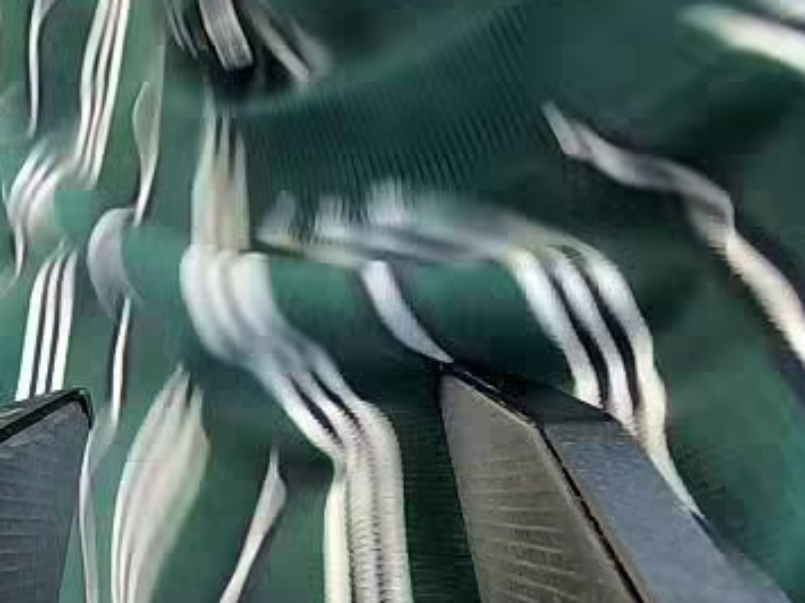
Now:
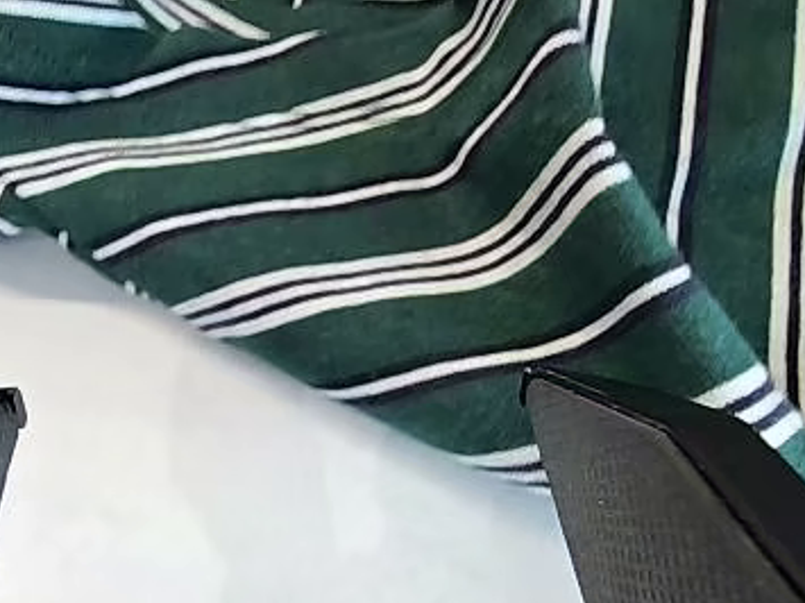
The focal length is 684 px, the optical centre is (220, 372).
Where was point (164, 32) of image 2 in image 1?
moved
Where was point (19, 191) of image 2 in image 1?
moved
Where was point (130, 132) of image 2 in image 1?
moved
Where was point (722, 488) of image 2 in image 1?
on the gripper
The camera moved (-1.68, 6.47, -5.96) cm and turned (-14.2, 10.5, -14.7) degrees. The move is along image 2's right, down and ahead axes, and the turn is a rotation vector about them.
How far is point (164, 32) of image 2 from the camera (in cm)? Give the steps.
Same point in image 1: it moved, so can't triangulate
Depth ≈ 15.1 cm
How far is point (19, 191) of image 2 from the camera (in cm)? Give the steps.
Same point in image 1: it moved, so can't triangulate
Depth ≈ 15.0 cm
